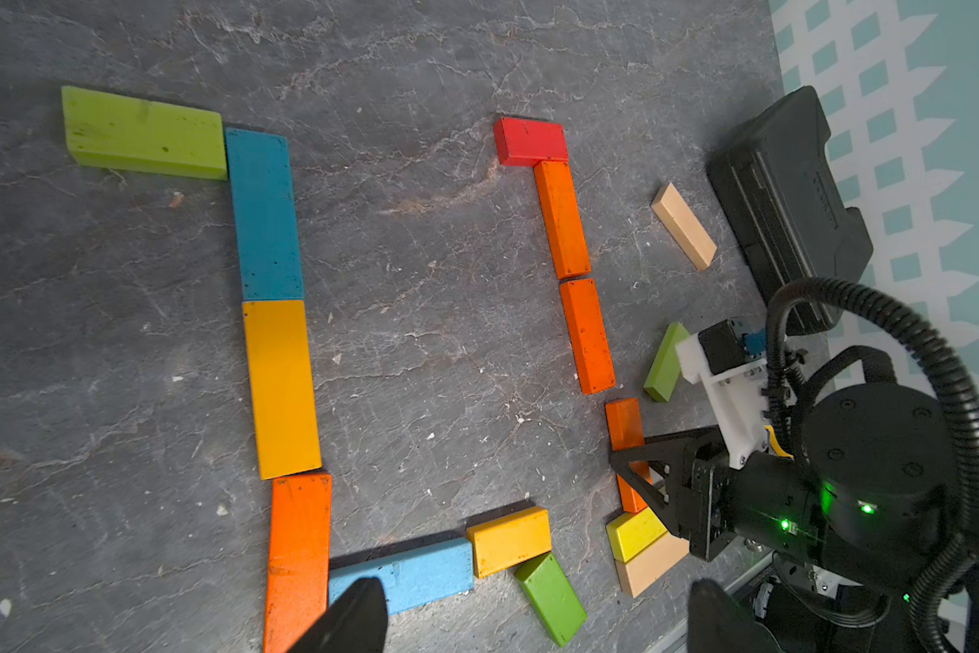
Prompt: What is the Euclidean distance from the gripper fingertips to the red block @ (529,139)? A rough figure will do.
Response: 33 cm

